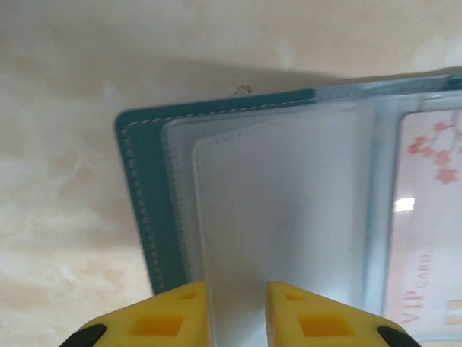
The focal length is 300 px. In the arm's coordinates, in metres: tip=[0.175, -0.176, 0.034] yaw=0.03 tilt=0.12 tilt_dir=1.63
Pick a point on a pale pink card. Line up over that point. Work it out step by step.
Pale pink card: pixel (445, 229)
Spot straight below the gripper: (241, 278)
Offset right in the image: about 0.070 m
Offset up in the image: about 0.016 m
Image right, in the arm's axes = (cos(yaw), sin(yaw)) = (cos(0.03), sin(0.03)) = (1.000, 0.030)
Image up, in the arm's axes = (-sin(yaw), cos(yaw)) = (-0.030, 1.000)
Move = offset right * image right + offset up * image up = 0.070 * (1.000, 0.030) + 0.016 * (-0.030, 1.000) = (0.070, 0.018) m
Target = tip + move = (0.175, -0.176) + (0.070, 0.018) = (0.245, -0.158) m
Distance to move = sqrt(0.070^2 + 0.018^2) = 0.072 m
Lined up before moving (within 0.02 m)? 0.072 >= 0.02, so no
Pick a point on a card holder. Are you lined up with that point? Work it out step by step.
Card holder: pixel (144, 191)
Spot straight below the gripper: (241, 278)
Offset right in the image: about -0.033 m
Offset up in the image: about 0.028 m
Image right, in the arm's axes = (cos(yaw), sin(yaw)) = (cos(0.03), sin(0.03)) = (1.000, 0.030)
Image up, in the arm's axes = (-sin(yaw), cos(yaw)) = (-0.030, 1.000)
Move = offset right * image right + offset up * image up = -0.033 * (1.000, 0.030) + 0.028 * (-0.030, 1.000) = (-0.034, 0.027) m
Target = tip + move = (0.175, -0.176) + (-0.034, 0.027) = (0.141, -0.149) m
Distance to move = sqrt((-0.034)^2 + 0.027^2) = 0.043 m
Lined up (within 0.02 m)? 0.043 >= 0.02, so no
